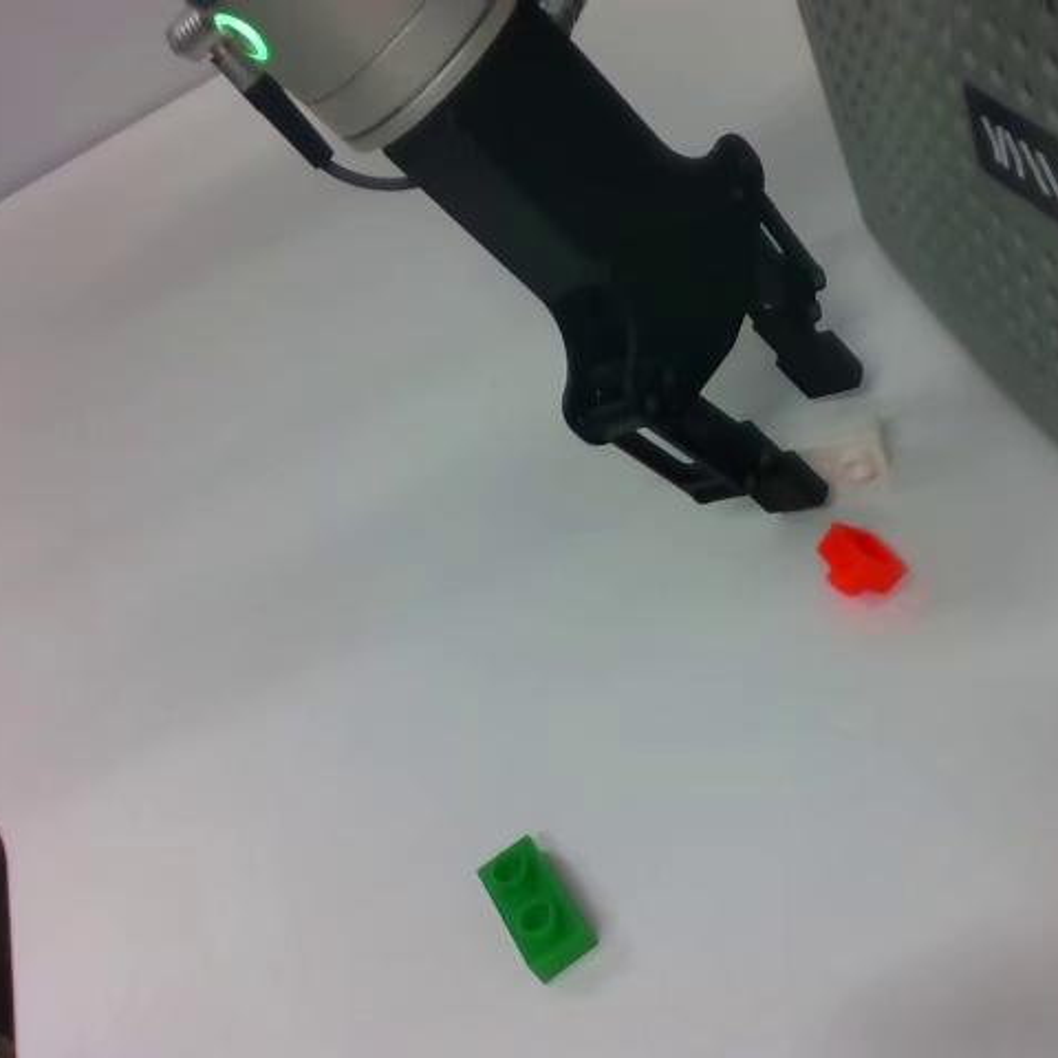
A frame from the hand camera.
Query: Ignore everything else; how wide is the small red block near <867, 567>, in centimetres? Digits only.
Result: 2.1
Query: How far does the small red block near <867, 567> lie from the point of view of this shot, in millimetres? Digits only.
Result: 340
